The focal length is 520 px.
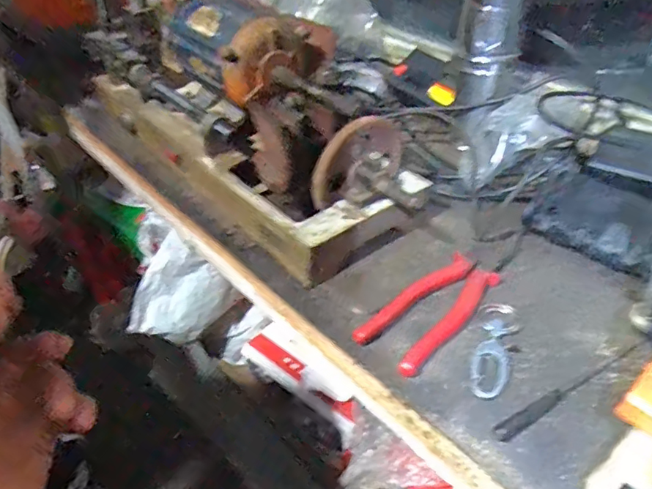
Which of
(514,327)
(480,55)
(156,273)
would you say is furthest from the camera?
(156,273)

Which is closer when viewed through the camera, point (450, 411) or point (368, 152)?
point (450, 411)

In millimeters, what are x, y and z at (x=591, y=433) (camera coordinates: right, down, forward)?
(172, 122, 333)

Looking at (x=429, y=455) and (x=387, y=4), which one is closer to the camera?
(x=429, y=455)

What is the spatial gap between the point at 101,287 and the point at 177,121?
1.727 feet

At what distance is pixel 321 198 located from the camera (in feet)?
1.386

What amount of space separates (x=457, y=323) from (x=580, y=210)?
6.71 inches

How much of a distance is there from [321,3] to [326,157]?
35.4cm

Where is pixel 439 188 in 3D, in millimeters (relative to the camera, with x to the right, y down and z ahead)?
(114, -56, 519)

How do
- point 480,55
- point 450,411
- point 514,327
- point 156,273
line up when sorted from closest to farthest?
1. point 450,411
2. point 514,327
3. point 480,55
4. point 156,273

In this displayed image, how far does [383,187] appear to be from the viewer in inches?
16.82

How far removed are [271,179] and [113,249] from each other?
58.2 cm

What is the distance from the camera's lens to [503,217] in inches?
18.87

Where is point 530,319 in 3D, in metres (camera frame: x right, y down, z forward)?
(0.160, 0.059, 0.404)

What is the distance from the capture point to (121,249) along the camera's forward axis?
0.925 m

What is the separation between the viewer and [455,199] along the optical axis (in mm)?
510

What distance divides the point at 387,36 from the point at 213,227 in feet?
1.281

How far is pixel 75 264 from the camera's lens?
2.892 feet

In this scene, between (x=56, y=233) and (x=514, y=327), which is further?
(x=56, y=233)

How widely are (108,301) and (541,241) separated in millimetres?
769

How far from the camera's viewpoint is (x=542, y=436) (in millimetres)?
331

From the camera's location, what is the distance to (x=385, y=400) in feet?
1.198

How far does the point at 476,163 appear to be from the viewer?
1.679 ft
